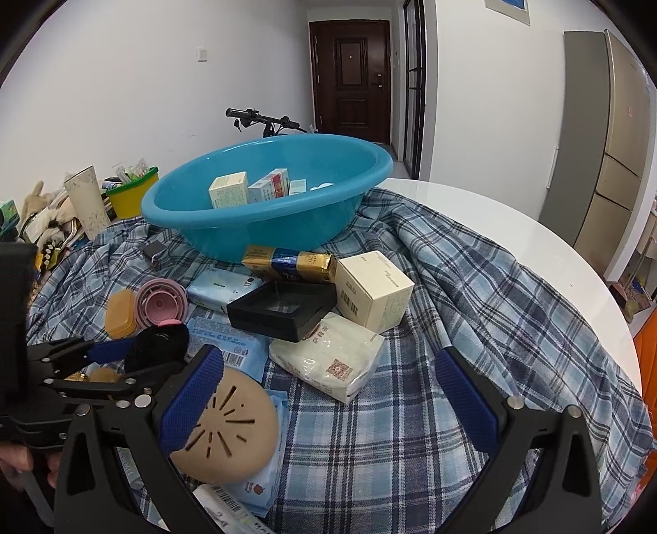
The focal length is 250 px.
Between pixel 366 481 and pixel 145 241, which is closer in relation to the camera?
pixel 366 481

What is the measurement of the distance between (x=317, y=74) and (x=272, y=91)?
188.6 cm

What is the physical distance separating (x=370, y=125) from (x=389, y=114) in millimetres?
367

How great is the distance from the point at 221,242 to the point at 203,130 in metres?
1.245

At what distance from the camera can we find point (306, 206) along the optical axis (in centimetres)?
19.5

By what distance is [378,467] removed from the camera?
12.6 cm

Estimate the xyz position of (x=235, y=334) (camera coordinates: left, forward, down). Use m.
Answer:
(0.073, 0.189, 0.047)

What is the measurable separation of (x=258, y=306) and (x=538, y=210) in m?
2.029

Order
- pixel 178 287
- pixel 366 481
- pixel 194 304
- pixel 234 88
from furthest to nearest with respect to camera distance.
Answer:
pixel 234 88
pixel 194 304
pixel 178 287
pixel 366 481

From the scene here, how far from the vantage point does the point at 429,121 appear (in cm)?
129.2

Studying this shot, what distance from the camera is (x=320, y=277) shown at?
0.698 feet

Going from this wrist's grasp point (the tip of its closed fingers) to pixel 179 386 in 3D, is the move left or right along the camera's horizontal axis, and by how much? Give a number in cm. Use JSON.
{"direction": "left", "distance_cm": 5.3}

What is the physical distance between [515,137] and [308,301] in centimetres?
171.5

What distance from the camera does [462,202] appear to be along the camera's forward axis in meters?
0.411

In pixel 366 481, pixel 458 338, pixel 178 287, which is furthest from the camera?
pixel 178 287

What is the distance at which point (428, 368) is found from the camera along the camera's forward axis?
168mm

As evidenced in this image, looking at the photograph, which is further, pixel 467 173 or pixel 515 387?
pixel 467 173

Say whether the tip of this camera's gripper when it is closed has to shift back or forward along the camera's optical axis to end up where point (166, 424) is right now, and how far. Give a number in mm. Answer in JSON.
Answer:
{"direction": "back", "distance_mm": 73}

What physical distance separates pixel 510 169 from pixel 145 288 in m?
1.842

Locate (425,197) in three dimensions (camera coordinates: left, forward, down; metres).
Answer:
(-0.182, 0.424, -0.142)

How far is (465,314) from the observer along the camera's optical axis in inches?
7.29

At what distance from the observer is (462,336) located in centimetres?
17.3

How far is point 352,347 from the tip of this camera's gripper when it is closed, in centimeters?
5.2

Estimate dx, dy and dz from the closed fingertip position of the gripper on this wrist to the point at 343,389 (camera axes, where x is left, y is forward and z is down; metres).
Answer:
(-0.010, 0.025, 0.039)

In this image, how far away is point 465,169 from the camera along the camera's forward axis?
4.301ft

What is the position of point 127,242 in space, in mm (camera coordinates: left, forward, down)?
(342, 332, -55)
